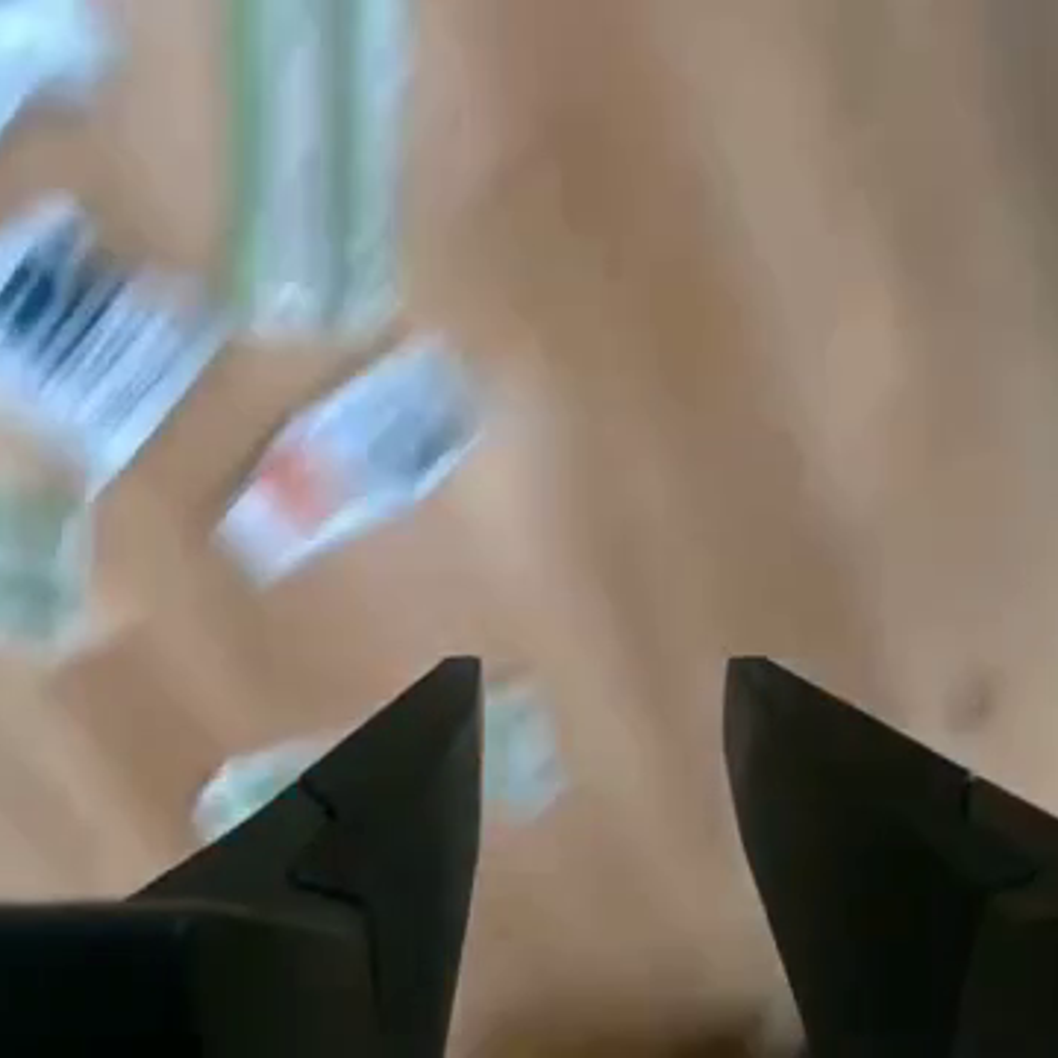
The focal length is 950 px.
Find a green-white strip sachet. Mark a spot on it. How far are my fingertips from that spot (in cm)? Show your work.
Where the fingertips would meet: at (620, 692), depth: about 10.9 cm
Green-white strip sachet: at (321, 48), depth: about 18.4 cm
Ahead = object depth - fingertip depth = 18.4 - 10.9 = 7.5 cm
Right of the fingertips: about -5.1 cm
Down from the fingertips: about -11.3 cm
Distance = sqrt(ahead^2 + right^2 + down^2) = sqrt(7.5^2 + (-5.1)^2 + (-11.3)^2) = 14.5 cm
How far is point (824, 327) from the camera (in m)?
0.208
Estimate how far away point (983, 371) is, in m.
0.213
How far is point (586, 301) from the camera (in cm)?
20.5
